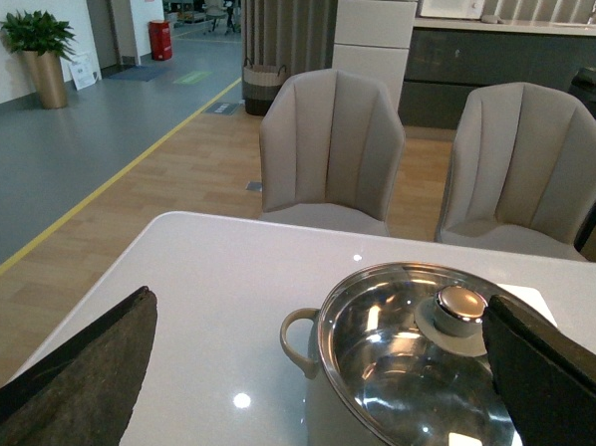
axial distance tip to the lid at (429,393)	20.4 centimetres
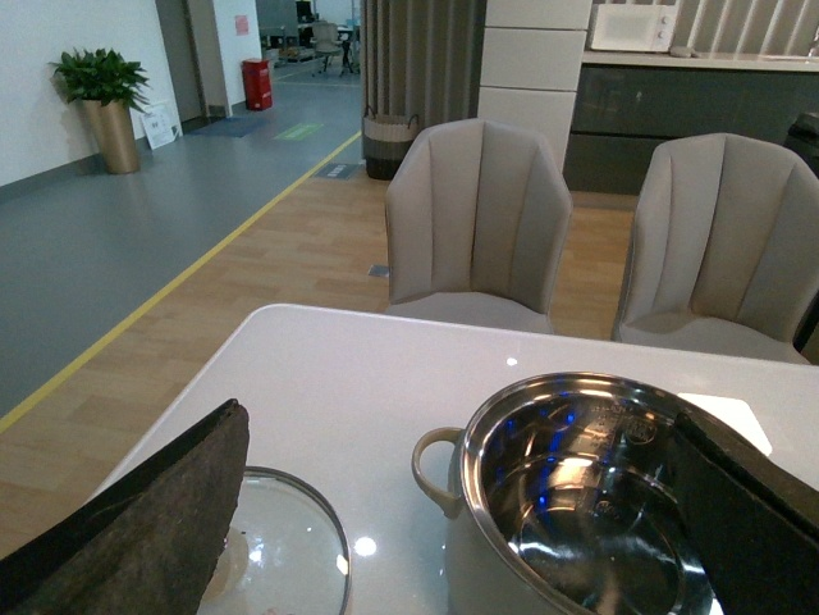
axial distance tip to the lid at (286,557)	21.2 centimetres
